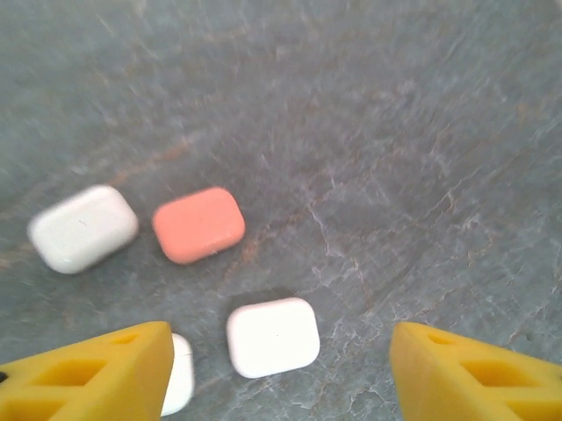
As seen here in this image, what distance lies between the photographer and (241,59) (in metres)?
0.329

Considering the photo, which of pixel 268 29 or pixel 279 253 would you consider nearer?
pixel 279 253

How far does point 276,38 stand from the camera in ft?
1.153

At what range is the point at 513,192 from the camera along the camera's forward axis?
34.0cm

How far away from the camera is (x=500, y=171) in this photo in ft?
1.139

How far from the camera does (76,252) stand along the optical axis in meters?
0.214

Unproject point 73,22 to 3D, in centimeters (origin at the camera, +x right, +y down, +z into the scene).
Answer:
(-18.1, -16.8, 30.4)

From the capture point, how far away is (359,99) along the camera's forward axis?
343 mm

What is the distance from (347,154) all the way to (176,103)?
0.155 m

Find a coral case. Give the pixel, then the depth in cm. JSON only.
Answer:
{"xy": [198, 224], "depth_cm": 23.6}

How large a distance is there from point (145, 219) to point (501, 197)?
32.6 centimetres

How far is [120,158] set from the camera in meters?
0.263

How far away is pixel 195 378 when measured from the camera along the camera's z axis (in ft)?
0.712

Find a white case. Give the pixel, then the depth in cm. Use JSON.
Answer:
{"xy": [272, 337], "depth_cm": 21.8}

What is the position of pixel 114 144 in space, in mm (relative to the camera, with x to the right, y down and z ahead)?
(-126, -52, 267)

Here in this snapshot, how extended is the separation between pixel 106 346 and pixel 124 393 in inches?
0.51

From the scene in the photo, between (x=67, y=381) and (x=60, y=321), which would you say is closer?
(x=67, y=381)

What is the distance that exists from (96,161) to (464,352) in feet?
0.866
